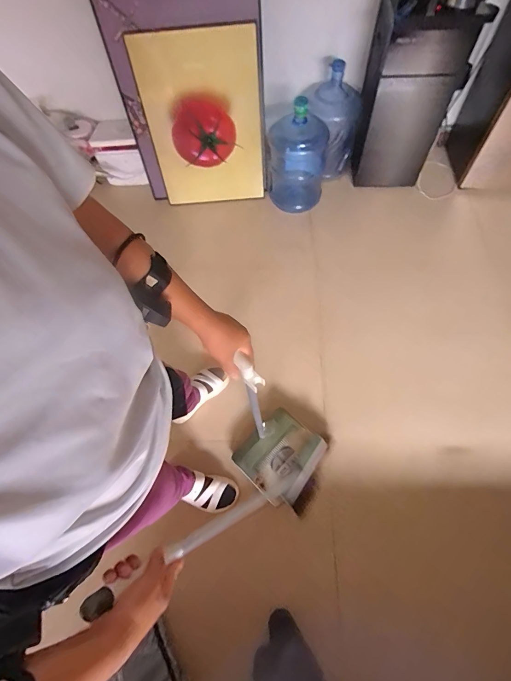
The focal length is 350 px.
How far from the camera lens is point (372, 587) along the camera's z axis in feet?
4.278

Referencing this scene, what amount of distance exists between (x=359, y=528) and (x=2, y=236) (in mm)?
1604

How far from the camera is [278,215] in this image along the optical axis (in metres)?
1.792

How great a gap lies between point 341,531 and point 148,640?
78.4 cm

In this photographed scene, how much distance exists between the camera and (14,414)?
204 mm

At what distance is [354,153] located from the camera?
172.6 cm

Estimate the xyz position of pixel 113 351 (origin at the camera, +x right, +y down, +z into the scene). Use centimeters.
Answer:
(-12.0, 1.0, 29.8)

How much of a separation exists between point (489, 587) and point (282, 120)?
2024 mm

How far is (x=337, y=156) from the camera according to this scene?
1.750 meters

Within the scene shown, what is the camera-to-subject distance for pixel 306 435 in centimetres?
127.5

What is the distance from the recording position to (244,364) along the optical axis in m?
0.606

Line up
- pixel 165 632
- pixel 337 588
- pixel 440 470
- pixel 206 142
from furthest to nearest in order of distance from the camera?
pixel 206 142, pixel 440 470, pixel 337 588, pixel 165 632

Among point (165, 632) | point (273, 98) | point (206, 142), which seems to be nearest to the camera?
point (165, 632)

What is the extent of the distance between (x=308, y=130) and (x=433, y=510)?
1714 mm

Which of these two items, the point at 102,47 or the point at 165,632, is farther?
the point at 102,47

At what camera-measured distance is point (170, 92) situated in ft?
4.934

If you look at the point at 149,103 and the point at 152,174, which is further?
the point at 152,174

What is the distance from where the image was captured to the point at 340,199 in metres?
1.932

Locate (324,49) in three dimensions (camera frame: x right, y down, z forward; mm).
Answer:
(327, -1381, 1672)

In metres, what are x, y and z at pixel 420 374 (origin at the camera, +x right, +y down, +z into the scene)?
(0.776, 0.162, 1.660)

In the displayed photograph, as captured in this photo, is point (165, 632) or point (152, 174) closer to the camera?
point (165, 632)

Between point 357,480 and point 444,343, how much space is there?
0.750 m

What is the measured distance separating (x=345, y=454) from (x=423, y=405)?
416mm
